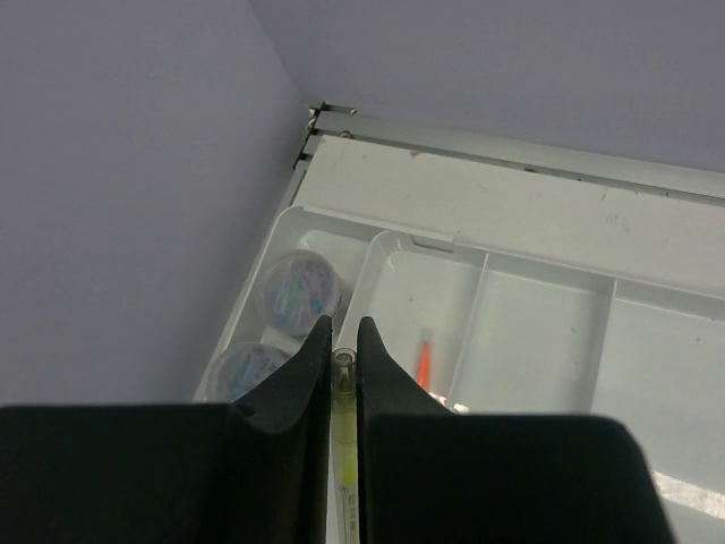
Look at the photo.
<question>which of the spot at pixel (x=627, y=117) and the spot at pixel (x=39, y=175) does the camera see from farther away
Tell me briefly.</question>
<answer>The spot at pixel (x=627, y=117), I'd say.</answer>
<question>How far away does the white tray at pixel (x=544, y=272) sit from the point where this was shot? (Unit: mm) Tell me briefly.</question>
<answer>Depth: 303 millimeters.</answer>
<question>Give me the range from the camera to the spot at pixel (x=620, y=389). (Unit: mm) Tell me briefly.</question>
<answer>Estimated at 279 millimeters.</answer>
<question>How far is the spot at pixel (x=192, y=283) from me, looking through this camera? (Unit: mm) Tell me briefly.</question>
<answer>About 361 millimeters.</answer>
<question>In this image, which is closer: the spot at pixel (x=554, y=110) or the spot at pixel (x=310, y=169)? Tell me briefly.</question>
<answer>Going with the spot at pixel (x=554, y=110).</answer>
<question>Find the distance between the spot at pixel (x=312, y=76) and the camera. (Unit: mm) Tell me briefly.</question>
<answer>Somewhere near 385 millimeters.</answer>
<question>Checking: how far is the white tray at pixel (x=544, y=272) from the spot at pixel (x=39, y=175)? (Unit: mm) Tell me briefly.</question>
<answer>Around 309 millimeters, point to point.</answer>
